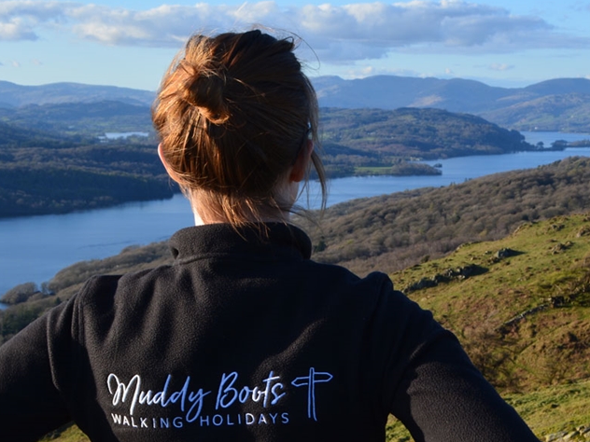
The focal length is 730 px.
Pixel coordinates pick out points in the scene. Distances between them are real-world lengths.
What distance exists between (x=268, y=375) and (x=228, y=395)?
4.2 inches

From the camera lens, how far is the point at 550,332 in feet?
115

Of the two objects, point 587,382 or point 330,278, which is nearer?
point 330,278

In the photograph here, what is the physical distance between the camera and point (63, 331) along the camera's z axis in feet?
6.22

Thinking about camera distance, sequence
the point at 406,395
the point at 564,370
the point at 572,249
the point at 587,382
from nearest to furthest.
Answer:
the point at 406,395 → the point at 587,382 → the point at 564,370 → the point at 572,249

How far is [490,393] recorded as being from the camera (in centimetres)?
158

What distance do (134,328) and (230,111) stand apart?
582mm

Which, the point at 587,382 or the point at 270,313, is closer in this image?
the point at 270,313

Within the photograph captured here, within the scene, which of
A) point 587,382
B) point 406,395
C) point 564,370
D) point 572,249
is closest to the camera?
point 406,395

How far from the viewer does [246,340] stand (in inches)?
68.5

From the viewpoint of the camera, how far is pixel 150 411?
1.78 meters

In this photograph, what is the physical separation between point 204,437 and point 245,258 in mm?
440

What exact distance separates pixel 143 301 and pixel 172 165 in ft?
1.21

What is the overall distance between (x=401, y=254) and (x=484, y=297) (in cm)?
3278

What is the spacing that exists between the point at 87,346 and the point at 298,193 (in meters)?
0.66

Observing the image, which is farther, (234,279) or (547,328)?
(547,328)

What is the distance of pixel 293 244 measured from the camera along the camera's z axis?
1910mm

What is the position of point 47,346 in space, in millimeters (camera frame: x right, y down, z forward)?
(-611, 315, 1889)

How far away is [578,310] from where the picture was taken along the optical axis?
36625 millimetres

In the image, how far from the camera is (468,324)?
38440 mm

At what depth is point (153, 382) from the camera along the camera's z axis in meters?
1.78

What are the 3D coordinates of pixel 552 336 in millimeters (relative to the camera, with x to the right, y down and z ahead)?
(12697, 5694, 34579)

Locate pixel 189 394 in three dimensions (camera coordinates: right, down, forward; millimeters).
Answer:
(-245, 413, 1746)
